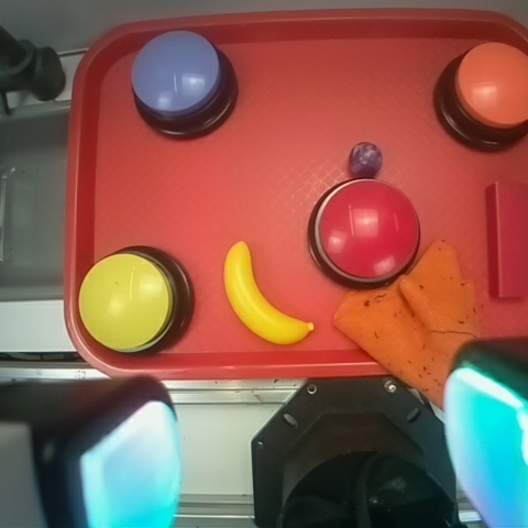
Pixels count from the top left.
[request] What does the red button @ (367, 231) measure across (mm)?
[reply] 81 mm
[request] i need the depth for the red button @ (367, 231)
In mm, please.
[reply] 263 mm
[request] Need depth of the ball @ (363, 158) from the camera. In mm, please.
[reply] 271 mm
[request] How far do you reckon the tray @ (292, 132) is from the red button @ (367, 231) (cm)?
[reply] 10.9 cm
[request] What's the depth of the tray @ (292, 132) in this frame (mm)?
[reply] 298 mm
